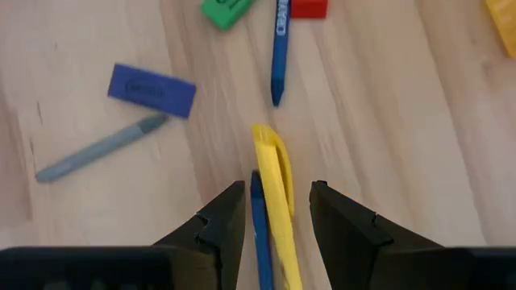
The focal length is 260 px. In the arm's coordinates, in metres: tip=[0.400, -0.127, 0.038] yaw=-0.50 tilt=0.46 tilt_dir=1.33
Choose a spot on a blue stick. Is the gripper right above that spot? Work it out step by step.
Blue stick: pixel (260, 229)
Going straight down, the gripper lands at: (282, 187)
Gap right in the image ≈ -0.011 m
Gap up in the image ≈ -0.023 m
Image right, in the arm's axes = (cos(yaw), sin(yaw)) = (cos(-0.50), sin(-0.50)) = (0.878, -0.479)
Image up, in the arm's axes = (-sin(yaw), cos(yaw)) = (0.479, 0.878)
Move = gap right · image right + gap up · image up = -0.011 · (0.878, -0.479) + (-0.023) · (0.479, 0.878) = (-0.021, -0.015) m
Goal = tip + move = (0.400, -0.127) + (-0.021, -0.015) = (0.379, -0.142) m
Distance to move = √((-0.021)² + (-0.015)²) = 0.026 m
Lined up (within 0.02 m)? 0.026 ≥ 0.02, so no
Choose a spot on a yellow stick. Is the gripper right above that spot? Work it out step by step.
Yellow stick: pixel (274, 185)
Going straight down, the gripper lands at: (282, 187)
Gap right in the image ≈ -0.004 m
Gap up in the image ≈ 0.000 m
Image right, in the arm's axes = (cos(yaw), sin(yaw)) = (cos(-0.50), sin(-0.50)) = (0.878, -0.479)
Image up, in the arm's axes = (-sin(yaw), cos(yaw)) = (0.479, 0.878)
Move = gap right · image right + gap up · image up = -0.004 · (0.878, -0.479) + 0.000 · (0.479, 0.878) = (-0.004, 0.002) m
Goal = tip + move = (0.400, -0.127) + (-0.004, 0.002) = (0.396, -0.125) m
Distance to move = √((-0.004)² + 0.002²) = 0.004 m
Lined up (within 0.02 m)? 0.004 < 0.02, so yes
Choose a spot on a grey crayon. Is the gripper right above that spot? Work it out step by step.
Grey crayon: pixel (101, 148)
Going straight down, the gripper lands at: (282, 187)
Gap right in the image ≈ -0.111 m
Gap up in the image ≈ 0.021 m
Image right, in the arm's axes = (cos(yaw), sin(yaw)) = (cos(-0.50), sin(-0.50)) = (0.878, -0.479)
Image up, in the arm's axes = (-sin(yaw), cos(yaw)) = (0.479, 0.878)
Move = gap right · image right + gap up · image up = -0.111 · (0.878, -0.479) + 0.021 · (0.479, 0.878) = (-0.087, 0.072) m
Goal = tip + move = (0.400, -0.127) + (-0.087, 0.072) = (0.313, -0.055) m
Distance to move = √((-0.087)² + 0.072²) = 0.113 m
Lined up (within 0.02 m)? 0.113 ≥ 0.02, so no
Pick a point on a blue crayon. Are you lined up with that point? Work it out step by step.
Blue crayon: pixel (279, 52)
Going straight down, the gripper lands at: (282, 187)
Gap right in the image ≈ -0.001 m
Gap up in the image ≈ 0.072 m
Image right, in the arm's axes = (cos(yaw), sin(yaw)) = (cos(-0.50), sin(-0.50)) = (0.878, -0.479)
Image up, in the arm's axes = (-sin(yaw), cos(yaw)) = (0.479, 0.878)
Move = gap right · image right + gap up · image up = -0.001 · (0.878, -0.479) + 0.072 · (0.479, 0.878) = (0.034, 0.064) m
Goal = tip + move = (0.400, -0.127) + (0.034, 0.064) = (0.434, -0.063) m
Distance to move = √(0.034² + 0.064²) = 0.072 m
Lined up (within 0.02 m)? 0.072 ≥ 0.02, so no
